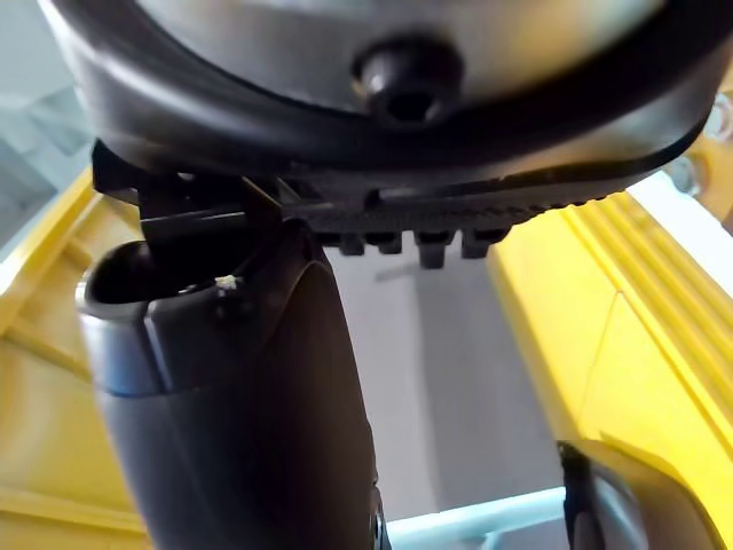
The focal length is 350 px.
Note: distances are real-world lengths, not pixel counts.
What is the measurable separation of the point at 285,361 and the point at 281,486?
0.022 meters

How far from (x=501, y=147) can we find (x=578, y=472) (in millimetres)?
203

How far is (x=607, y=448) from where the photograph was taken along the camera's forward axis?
188 mm

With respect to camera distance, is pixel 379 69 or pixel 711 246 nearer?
pixel 379 69

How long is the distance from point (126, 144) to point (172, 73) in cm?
1.7

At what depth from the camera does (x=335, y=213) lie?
0.250 ft

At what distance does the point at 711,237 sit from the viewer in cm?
17.2

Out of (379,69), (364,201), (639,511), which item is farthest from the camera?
(639,511)

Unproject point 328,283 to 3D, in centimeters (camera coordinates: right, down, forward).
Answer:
(-1.1, 0.1, 8.0)

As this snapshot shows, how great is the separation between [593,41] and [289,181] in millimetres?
52

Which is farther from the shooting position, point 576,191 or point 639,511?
point 639,511

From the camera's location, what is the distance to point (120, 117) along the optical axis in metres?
0.054

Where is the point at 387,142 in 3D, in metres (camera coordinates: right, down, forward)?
(0.002, -0.022, 0.055)

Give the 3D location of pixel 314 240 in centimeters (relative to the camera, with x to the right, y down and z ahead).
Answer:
(-1.3, -0.9, 7.8)

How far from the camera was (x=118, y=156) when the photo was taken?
2.59 inches

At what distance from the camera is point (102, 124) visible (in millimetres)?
57

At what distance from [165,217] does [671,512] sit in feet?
0.683

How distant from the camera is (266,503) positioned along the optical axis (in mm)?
61

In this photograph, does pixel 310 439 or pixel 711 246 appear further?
pixel 711 246

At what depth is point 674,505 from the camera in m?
0.140

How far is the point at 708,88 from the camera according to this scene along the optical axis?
55mm

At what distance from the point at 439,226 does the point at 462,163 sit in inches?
1.02

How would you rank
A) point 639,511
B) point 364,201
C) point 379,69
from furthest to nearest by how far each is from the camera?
1. point 639,511
2. point 364,201
3. point 379,69
